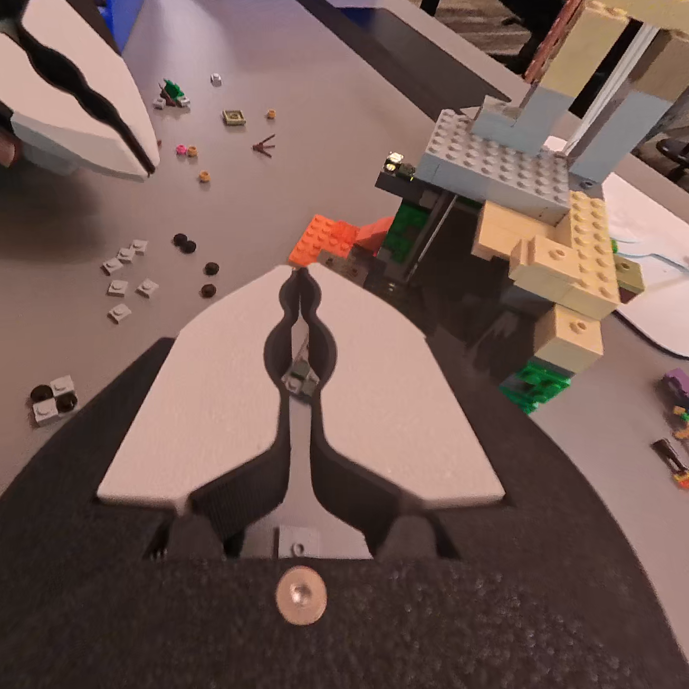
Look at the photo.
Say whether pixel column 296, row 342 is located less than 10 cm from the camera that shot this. No
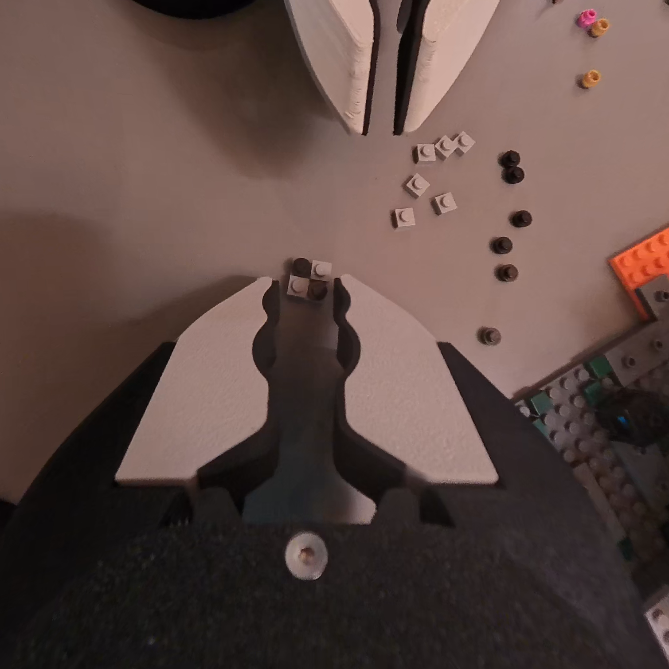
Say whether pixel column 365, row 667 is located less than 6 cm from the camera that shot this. Yes
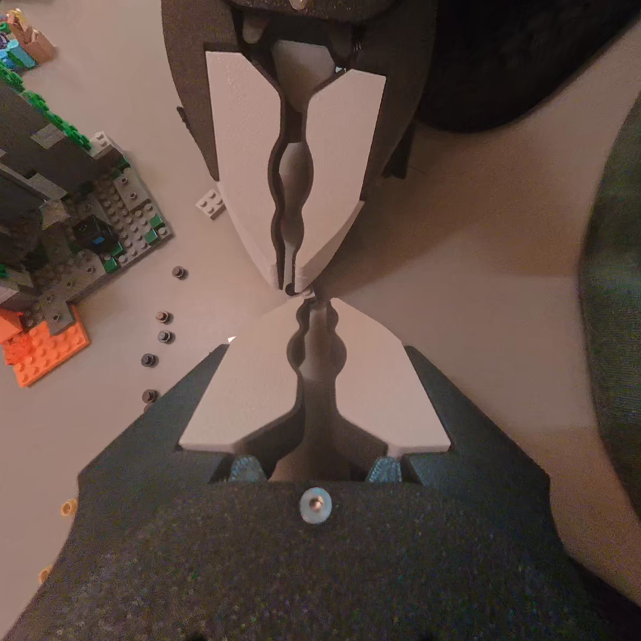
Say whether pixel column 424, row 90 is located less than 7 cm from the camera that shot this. No
